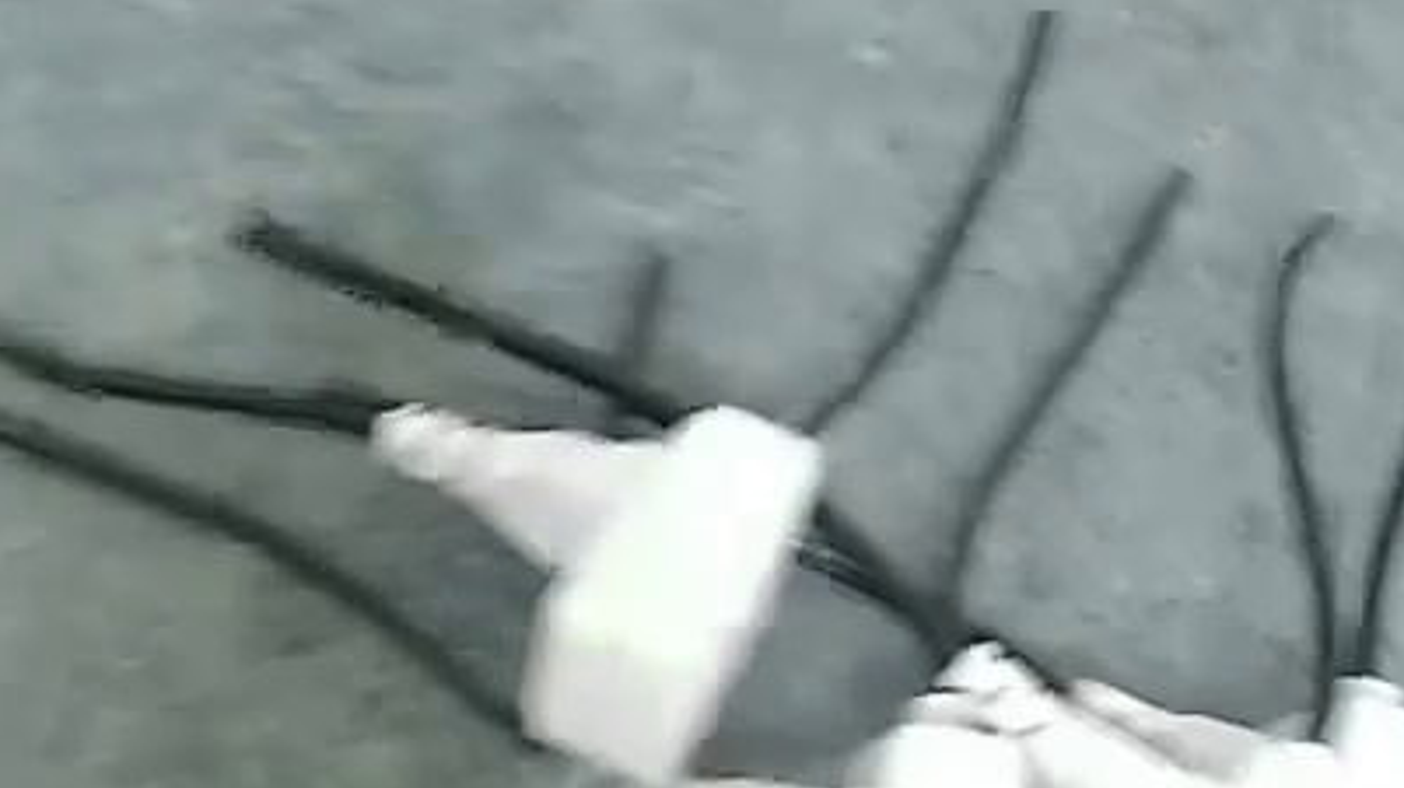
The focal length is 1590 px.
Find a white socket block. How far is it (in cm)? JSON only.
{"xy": [645, 628], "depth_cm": 19.6}
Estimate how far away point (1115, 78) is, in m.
0.303
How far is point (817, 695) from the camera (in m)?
0.253
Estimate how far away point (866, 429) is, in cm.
26.9
